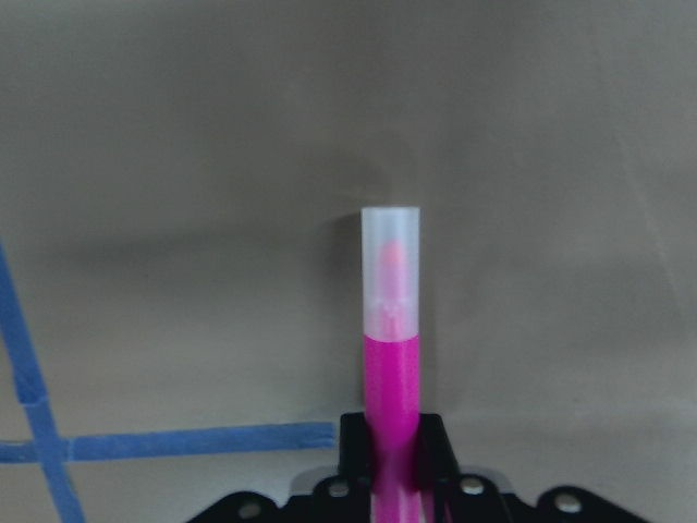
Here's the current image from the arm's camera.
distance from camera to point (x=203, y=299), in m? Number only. 0.160
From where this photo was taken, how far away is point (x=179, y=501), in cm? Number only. 18.2
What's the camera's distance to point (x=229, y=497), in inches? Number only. 4.2
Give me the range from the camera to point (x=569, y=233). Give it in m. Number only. 0.144
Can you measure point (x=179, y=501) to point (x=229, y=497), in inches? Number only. 3.6
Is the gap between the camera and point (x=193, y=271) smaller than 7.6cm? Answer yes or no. no
